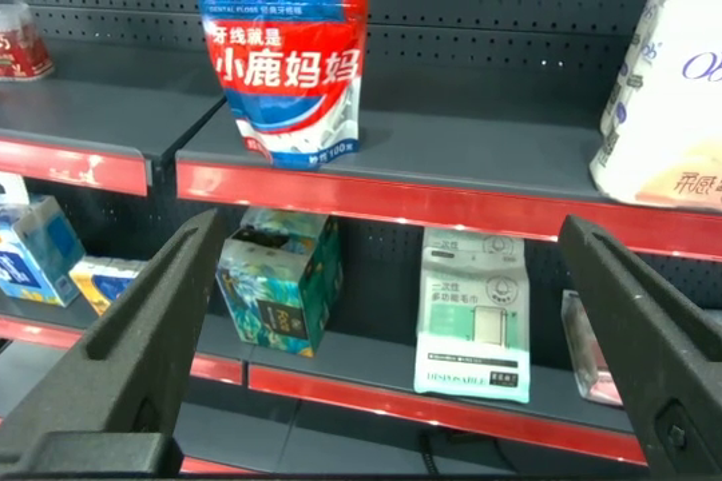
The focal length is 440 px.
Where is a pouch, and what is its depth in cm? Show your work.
Position in the image: (290, 74)
Edge pixels: (221, 84), (360, 84)
Apparent span = 360 − 221 = 139 px
Physical span ≈ 12.4 cm
Depth = focal length × physical span / apparent span = 440 × 12.4 / 139 = 39.3 cm
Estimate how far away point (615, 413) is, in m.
0.644
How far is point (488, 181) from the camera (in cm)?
39.9
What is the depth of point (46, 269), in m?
0.675
